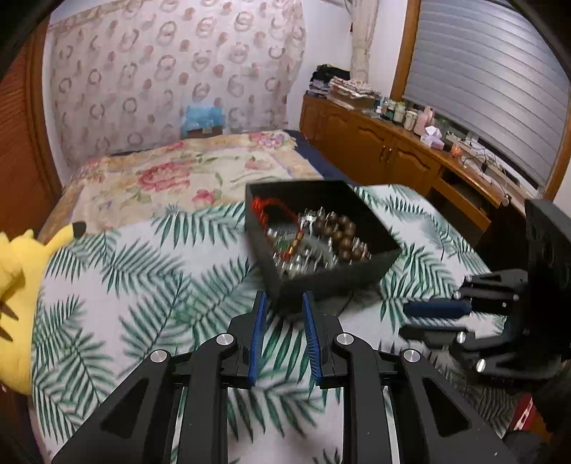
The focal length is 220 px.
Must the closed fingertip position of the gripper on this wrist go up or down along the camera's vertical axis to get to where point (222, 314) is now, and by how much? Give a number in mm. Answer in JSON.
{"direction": "down", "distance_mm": 29}

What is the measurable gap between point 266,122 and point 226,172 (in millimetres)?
1246

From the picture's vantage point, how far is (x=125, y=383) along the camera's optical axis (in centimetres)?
4.7

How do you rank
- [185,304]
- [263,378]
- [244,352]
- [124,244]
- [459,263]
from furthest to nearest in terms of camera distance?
[459,263] → [124,244] → [185,304] → [263,378] → [244,352]

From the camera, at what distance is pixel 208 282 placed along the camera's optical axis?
8.11 inches

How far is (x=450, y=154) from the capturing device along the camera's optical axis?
1.061 meters

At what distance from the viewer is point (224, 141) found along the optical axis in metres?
1.154

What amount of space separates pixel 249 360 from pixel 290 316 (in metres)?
0.125

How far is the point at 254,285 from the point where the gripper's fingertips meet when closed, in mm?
87

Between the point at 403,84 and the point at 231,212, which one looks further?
the point at 403,84

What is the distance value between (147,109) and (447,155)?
2243 mm

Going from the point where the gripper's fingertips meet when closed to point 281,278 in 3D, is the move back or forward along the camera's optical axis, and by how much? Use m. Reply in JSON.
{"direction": "forward", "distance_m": 0.024}

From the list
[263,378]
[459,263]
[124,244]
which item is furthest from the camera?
[459,263]

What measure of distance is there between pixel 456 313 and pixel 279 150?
120.2 centimetres

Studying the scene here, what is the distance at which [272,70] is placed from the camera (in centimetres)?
150.8

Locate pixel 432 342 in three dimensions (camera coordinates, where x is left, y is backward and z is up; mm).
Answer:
(-103, -117, -69)

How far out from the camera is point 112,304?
165 mm

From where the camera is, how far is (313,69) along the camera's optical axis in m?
1.644

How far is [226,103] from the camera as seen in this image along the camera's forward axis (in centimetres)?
159.9

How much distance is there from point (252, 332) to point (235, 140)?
1.308 meters

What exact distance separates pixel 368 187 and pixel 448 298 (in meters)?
0.284

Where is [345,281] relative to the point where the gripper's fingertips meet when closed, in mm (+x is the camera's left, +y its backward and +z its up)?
(-55, -62, 0)

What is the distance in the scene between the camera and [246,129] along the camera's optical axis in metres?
1.833

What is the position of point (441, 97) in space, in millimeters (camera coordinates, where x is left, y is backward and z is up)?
(-1182, -1069, 1101)

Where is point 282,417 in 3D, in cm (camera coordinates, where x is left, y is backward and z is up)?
(0.2, -12.9, -13.3)

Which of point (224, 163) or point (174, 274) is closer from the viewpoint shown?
point (174, 274)

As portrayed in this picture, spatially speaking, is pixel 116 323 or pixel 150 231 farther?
pixel 150 231
